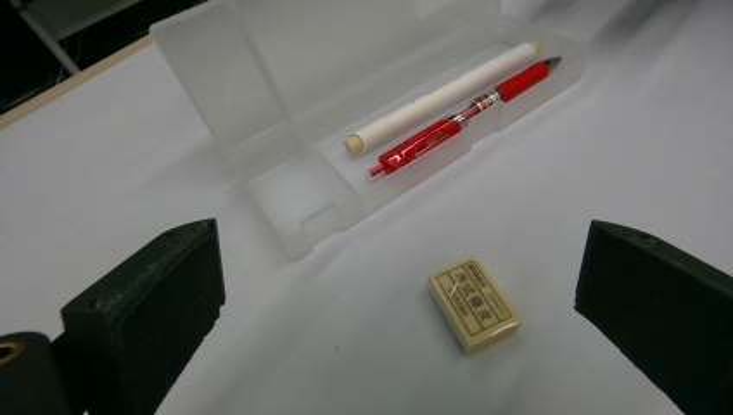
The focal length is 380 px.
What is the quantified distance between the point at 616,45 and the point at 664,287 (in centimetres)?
24.1

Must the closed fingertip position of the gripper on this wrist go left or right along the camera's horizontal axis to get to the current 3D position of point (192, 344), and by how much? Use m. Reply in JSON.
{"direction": "left", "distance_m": 0.046}

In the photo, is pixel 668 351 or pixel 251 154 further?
pixel 251 154

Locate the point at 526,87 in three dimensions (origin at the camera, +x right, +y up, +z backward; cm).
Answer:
(9.7, 7.3, -22.8)

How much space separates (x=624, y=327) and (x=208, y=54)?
20.4cm

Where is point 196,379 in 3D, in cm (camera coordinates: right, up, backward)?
(-7.2, -7.3, -15.7)

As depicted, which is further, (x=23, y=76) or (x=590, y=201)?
(x=23, y=76)

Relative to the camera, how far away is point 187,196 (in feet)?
0.743

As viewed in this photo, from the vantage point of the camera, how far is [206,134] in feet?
0.861

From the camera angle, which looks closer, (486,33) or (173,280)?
(173,280)

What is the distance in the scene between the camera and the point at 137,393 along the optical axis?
0.061 metres

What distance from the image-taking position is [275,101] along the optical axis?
0.214 metres

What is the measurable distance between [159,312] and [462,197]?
0.154m

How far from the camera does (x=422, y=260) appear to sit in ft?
0.572

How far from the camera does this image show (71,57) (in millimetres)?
1770

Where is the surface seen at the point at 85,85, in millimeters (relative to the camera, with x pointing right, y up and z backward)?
(-256, 111, -338)

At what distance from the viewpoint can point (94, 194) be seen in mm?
243

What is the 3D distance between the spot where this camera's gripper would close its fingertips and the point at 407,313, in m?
0.061

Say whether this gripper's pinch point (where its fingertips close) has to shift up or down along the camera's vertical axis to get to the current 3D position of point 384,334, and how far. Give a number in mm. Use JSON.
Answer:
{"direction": "down", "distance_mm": 45}

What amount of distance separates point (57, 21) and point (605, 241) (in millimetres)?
2484

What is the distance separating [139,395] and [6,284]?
0.219 meters

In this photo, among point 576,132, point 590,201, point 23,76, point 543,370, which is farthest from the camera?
point 23,76

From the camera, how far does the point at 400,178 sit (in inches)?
7.51

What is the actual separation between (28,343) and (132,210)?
0.199 metres

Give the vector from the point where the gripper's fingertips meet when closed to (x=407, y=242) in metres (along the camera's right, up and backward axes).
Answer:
(0.010, -0.009, -0.068)

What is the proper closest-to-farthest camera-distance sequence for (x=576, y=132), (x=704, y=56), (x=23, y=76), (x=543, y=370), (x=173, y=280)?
(x=173, y=280), (x=543, y=370), (x=576, y=132), (x=704, y=56), (x=23, y=76)

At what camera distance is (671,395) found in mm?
72
